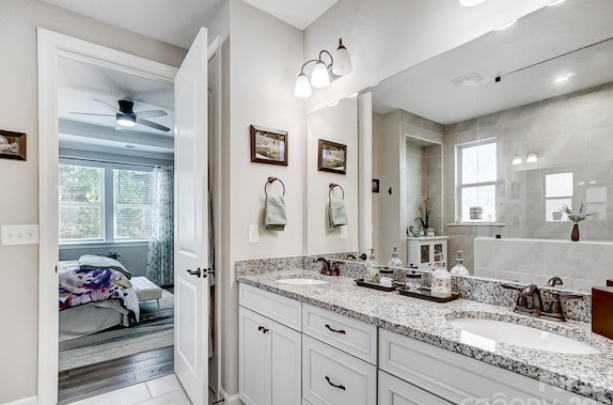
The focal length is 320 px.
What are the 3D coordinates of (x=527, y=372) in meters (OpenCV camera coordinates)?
(0.54, 0.42, 0.77)

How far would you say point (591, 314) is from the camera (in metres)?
1.06

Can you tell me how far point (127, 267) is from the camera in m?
5.97

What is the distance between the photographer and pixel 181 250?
2367 millimetres

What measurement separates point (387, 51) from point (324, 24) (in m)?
0.68

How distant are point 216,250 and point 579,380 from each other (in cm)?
198

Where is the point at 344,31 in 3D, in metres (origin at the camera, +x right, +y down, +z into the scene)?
(0.26, -1.15, 2.16)

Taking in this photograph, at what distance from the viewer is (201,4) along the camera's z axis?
7.27 ft

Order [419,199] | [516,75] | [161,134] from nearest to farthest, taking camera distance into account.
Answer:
[516,75], [419,199], [161,134]

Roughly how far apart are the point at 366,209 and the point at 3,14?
2.62m

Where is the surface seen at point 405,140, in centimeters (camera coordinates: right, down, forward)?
(55, -35, 177)

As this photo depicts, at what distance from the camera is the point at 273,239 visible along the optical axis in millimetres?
2271

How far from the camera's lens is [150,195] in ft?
20.4

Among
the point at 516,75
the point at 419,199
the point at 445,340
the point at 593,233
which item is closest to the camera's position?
the point at 445,340

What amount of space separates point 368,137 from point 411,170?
0.41 m

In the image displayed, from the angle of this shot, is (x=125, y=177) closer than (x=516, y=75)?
No

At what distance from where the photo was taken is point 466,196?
1.52 meters

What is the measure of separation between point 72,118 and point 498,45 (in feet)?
17.3

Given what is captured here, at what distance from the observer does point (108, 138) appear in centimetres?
500

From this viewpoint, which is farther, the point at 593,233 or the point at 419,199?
the point at 419,199

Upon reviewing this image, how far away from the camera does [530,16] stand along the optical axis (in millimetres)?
1296

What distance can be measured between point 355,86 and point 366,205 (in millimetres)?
801

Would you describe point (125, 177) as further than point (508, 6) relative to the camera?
Yes
